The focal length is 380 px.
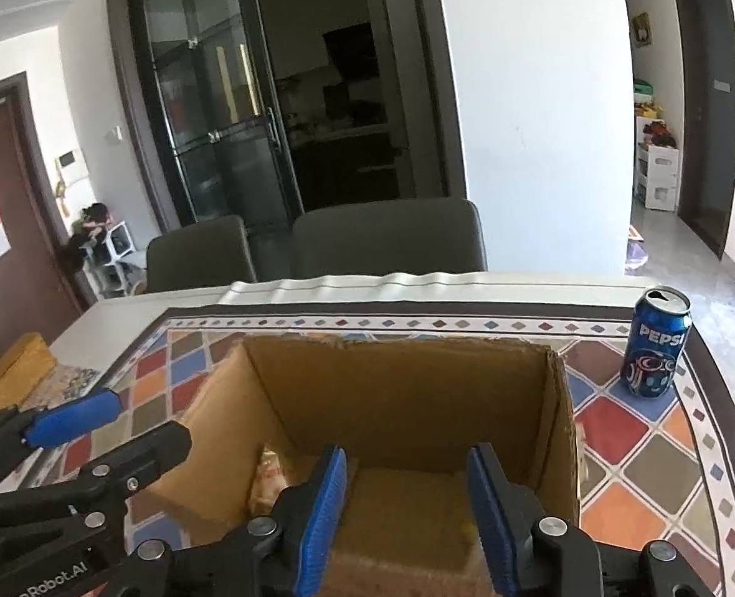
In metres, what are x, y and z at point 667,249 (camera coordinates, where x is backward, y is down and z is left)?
(-2.022, -0.417, -2.010)

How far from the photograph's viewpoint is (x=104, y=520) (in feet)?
0.26

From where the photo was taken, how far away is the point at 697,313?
142.2cm

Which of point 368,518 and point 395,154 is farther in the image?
point 395,154

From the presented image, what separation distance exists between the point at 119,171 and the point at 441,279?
6.408 feet

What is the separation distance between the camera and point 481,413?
0.25 m

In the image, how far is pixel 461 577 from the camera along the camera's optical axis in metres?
0.11

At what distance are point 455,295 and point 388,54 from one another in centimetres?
123.2

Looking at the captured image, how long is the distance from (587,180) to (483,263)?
0.80 m

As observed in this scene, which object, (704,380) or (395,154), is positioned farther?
(395,154)

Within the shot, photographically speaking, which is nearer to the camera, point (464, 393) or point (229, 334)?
point (464, 393)

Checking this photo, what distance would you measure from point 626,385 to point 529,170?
1.02 meters

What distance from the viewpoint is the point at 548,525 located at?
0.07 meters

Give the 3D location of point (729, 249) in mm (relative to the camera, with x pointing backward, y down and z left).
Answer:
(-1657, -437, -2312)

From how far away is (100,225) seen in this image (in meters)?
1.77

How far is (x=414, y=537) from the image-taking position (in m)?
0.26

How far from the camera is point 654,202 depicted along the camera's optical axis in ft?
8.54

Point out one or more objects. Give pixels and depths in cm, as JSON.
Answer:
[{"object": "can", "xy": [656, 345], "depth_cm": 28.4}, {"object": "packet", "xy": [270, 475], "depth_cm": 27.3}]
